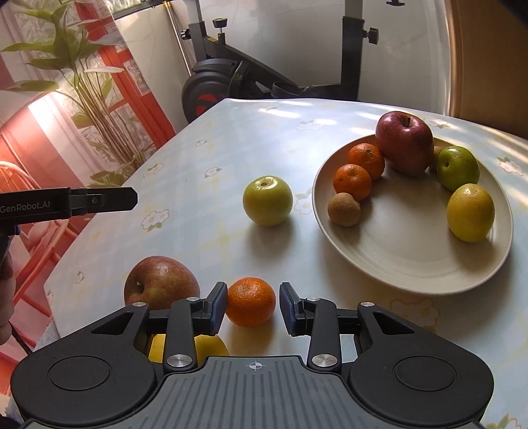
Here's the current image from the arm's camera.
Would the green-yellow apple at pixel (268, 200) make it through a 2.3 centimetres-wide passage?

no

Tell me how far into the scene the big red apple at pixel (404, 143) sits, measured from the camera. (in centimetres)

18.5 centimetres

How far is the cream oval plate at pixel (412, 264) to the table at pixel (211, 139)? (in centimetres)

37.8 centimetres

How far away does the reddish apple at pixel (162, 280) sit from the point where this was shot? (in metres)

0.166 metres

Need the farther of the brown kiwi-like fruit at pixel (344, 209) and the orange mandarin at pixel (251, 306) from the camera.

the brown kiwi-like fruit

